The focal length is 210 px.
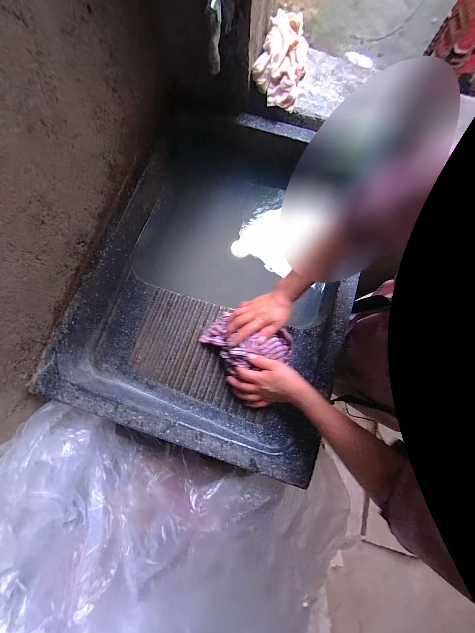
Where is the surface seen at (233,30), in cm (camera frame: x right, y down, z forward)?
(-0.7, -54.6, 40.5)

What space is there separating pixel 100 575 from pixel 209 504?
7.20 inches

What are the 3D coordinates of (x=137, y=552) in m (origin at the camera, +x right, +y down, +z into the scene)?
(-0.175, 0.412, 0.370)

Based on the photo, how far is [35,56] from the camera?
0.932 feet

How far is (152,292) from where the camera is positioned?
0.548 meters

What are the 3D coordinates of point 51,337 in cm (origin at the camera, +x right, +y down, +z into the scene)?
(-38.5, 4.4, 43.8)

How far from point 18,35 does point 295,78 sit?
0.538 m

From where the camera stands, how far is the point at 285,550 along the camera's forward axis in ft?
1.348

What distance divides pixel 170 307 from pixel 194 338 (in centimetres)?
10.4

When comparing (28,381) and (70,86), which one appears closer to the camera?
(70,86)

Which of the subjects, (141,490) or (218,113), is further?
(218,113)

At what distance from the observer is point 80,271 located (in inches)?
17.94

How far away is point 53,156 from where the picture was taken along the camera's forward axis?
1.138 feet

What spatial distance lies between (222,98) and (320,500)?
1032 mm

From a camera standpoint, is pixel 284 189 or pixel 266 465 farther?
pixel 284 189

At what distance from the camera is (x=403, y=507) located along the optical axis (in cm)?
24.7

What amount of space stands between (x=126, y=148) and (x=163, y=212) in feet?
0.516

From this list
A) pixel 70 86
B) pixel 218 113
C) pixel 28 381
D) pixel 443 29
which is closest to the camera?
pixel 70 86

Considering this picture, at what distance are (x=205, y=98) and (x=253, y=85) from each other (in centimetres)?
11.8

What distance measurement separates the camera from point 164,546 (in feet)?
1.245

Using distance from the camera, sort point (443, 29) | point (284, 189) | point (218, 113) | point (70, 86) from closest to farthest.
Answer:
point (70, 86)
point (218, 113)
point (284, 189)
point (443, 29)

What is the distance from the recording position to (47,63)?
298 millimetres

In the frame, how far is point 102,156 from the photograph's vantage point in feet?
1.418
